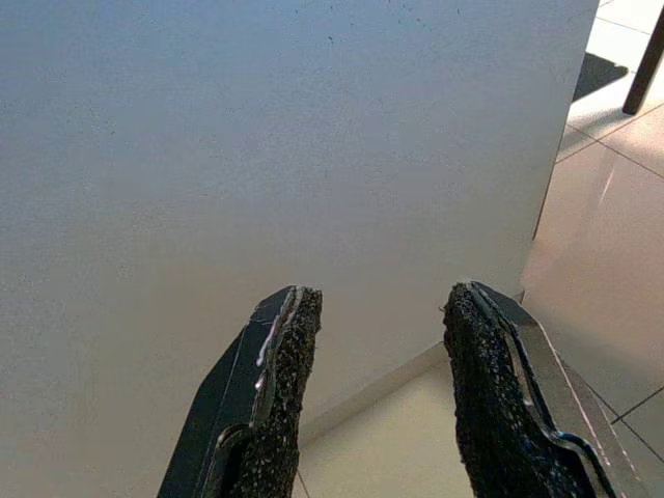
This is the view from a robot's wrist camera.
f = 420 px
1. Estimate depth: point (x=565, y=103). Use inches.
21.0in
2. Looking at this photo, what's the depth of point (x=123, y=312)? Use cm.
40.1cm
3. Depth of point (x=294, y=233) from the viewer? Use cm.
44.7cm
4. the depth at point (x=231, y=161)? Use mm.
361mm
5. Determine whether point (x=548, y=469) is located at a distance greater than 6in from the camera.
No
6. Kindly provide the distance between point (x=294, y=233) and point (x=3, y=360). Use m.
0.287m
